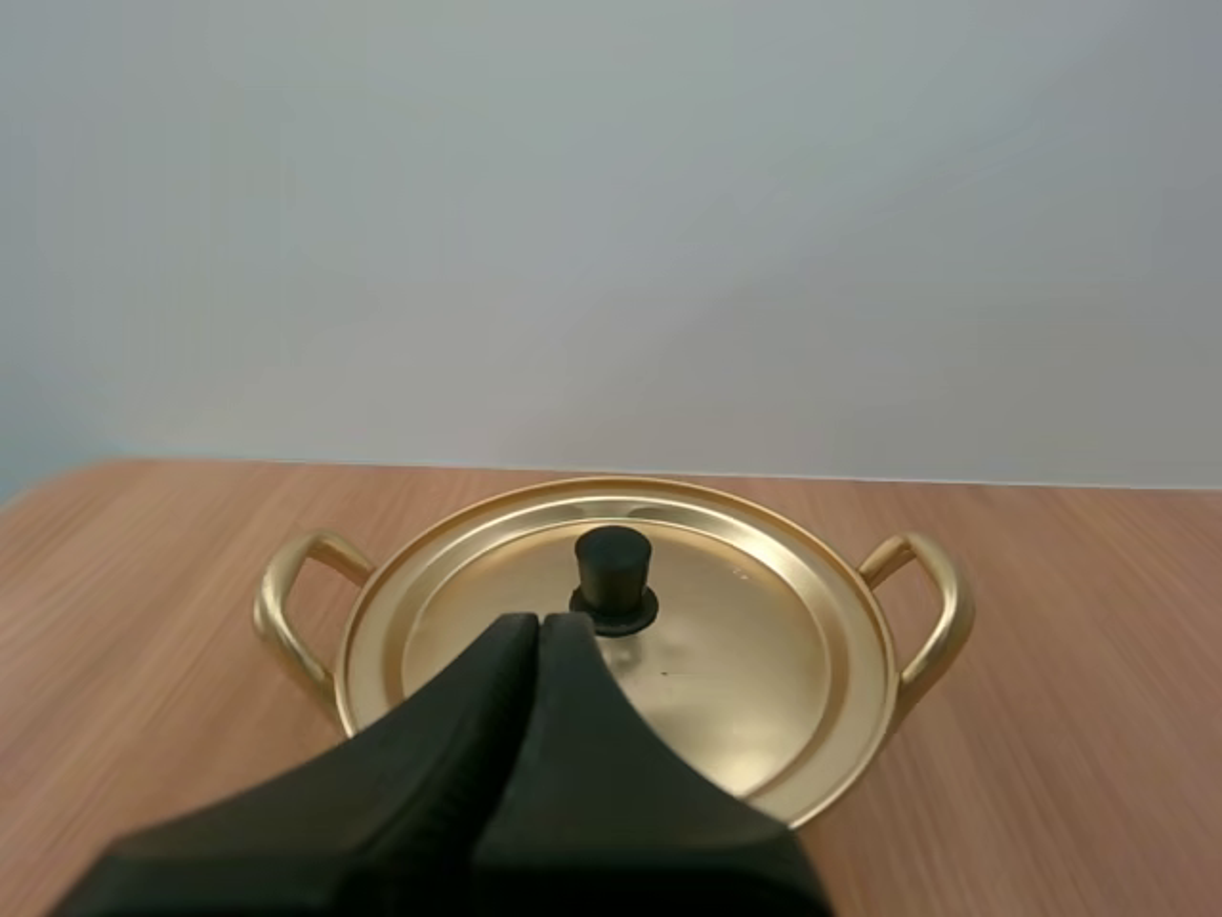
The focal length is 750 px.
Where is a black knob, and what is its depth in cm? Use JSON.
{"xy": [611, 570], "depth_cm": 21.4}
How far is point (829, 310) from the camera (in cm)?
38.9
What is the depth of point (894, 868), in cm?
23.3
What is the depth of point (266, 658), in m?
0.31
